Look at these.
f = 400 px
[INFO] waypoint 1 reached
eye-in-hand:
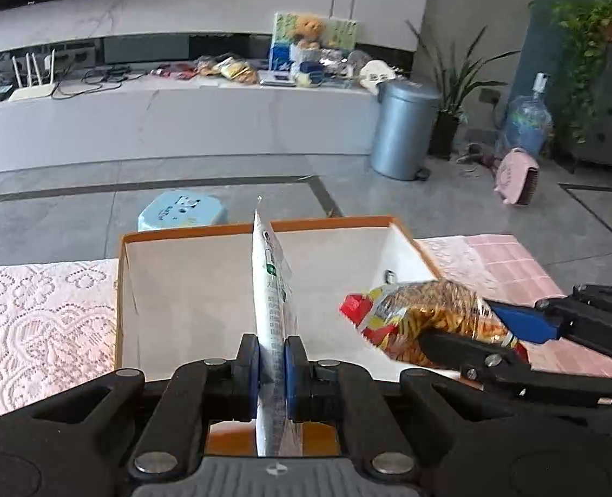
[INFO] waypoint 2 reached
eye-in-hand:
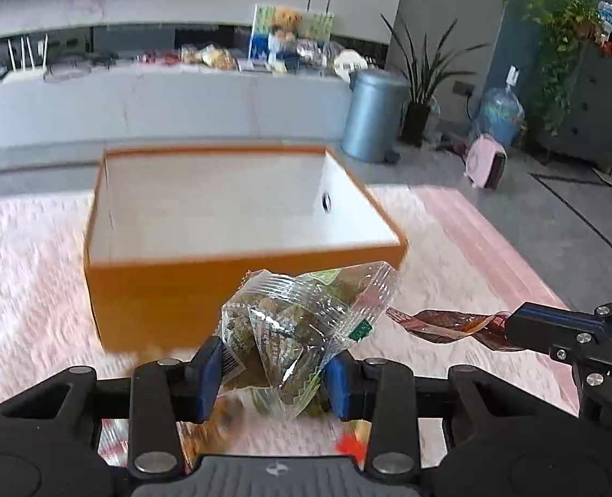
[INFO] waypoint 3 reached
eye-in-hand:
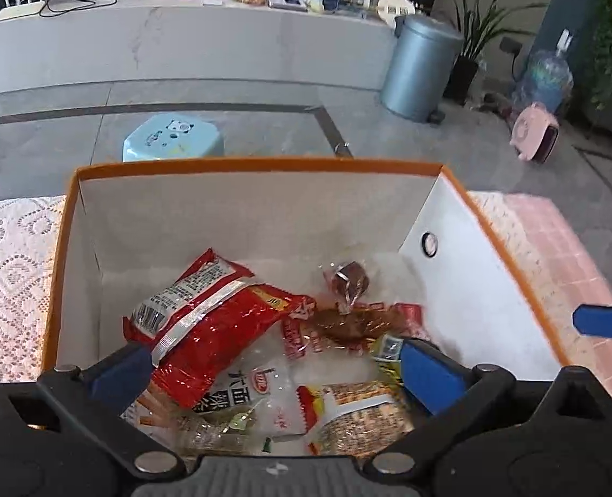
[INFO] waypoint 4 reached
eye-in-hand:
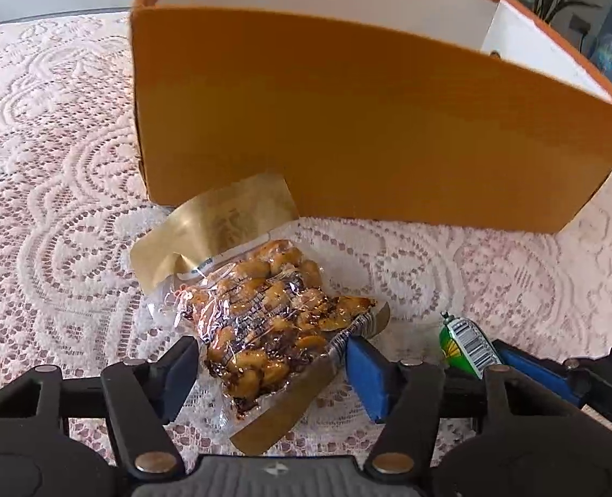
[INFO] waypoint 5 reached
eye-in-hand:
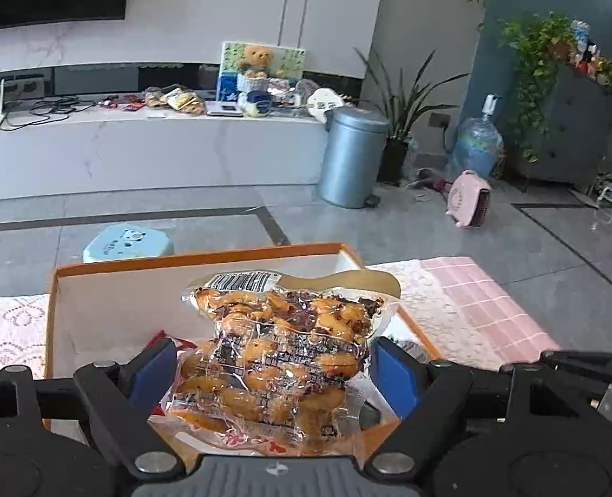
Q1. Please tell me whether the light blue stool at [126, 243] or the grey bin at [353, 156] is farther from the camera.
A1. The grey bin

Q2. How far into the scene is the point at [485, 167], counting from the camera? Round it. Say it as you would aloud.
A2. Two hundred eighteen centimetres

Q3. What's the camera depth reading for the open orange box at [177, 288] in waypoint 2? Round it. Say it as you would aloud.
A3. Thirty-one centimetres

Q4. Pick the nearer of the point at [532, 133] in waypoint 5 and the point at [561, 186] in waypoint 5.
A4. The point at [532, 133] in waypoint 5

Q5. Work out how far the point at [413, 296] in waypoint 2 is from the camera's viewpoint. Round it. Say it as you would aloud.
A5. Forty-nine centimetres

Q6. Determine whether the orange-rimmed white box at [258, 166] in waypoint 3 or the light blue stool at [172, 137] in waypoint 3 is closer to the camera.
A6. The orange-rimmed white box

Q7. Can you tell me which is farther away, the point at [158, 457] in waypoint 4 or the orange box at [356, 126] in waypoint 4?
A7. The orange box at [356, 126] in waypoint 4

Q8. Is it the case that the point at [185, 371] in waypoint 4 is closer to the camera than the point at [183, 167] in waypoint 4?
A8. Yes

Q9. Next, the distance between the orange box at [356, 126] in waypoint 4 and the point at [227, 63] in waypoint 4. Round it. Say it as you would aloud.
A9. Six centimetres

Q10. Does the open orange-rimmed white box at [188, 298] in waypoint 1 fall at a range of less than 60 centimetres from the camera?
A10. Yes

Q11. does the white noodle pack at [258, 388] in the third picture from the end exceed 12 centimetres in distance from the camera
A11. Yes

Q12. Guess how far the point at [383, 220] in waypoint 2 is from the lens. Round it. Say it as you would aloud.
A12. Forty-one centimetres

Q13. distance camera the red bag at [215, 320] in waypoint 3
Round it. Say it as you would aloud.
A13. Twenty-five centimetres

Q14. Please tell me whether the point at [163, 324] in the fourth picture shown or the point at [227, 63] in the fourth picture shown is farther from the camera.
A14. The point at [163, 324] in the fourth picture shown

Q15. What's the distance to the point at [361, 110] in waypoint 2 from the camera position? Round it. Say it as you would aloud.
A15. One hundred sixty-five centimetres

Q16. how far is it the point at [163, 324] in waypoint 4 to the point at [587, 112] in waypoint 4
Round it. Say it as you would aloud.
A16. Twenty-four centimetres

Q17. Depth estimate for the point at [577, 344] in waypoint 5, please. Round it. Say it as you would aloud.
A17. One hundred eighteen centimetres

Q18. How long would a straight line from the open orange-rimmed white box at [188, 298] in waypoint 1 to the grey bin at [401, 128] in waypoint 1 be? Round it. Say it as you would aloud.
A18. One hundred thirty-five centimetres

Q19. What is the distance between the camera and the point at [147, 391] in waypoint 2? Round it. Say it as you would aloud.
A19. Eight centimetres

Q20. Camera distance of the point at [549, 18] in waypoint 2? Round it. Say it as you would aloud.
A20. One hundred eighty-three centimetres

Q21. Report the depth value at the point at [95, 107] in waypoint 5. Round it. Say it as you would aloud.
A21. One hundred forty-three centimetres

